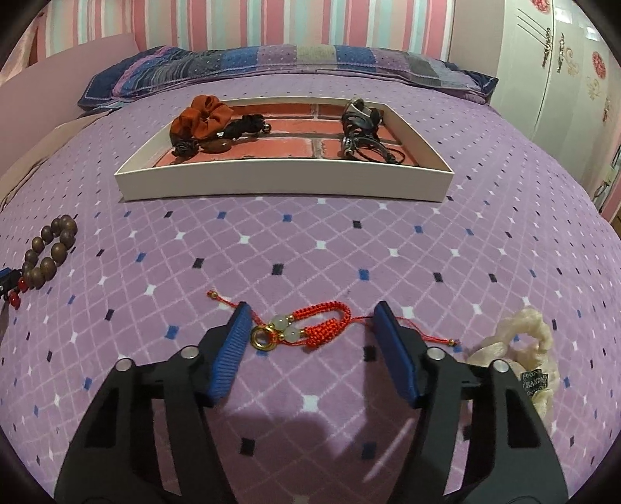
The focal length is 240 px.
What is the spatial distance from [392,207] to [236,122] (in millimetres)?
242

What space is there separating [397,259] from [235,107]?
1.185 feet

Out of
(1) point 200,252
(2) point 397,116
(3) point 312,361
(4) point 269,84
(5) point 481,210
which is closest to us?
(3) point 312,361

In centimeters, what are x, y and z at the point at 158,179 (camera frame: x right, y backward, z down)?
(-13.9, -18.3, -6.2)

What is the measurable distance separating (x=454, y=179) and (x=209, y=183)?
0.868ft

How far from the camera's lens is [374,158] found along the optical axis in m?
0.258

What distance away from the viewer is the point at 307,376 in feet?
0.332

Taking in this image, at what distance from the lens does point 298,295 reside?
134 millimetres

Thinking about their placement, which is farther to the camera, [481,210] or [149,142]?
[149,142]

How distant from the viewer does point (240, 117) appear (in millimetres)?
355

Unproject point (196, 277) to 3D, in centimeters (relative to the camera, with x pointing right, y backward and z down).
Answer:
(-7.1, -13.8, 1.9)

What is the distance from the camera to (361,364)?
106 millimetres

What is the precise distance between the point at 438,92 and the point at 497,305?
1.048m

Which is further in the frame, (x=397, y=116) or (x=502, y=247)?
(x=397, y=116)

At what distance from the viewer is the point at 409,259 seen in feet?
0.515

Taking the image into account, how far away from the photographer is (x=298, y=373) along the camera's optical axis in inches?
4.02

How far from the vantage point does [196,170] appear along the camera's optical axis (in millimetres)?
180

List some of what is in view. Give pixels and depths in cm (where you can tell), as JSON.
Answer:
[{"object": "red cord bracelet", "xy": [324, 330]}, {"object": "white tray", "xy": [287, 178], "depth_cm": 19.1}, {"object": "orange scrunchie", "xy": [202, 116]}, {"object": "cream scrunchie", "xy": [520, 341]}]
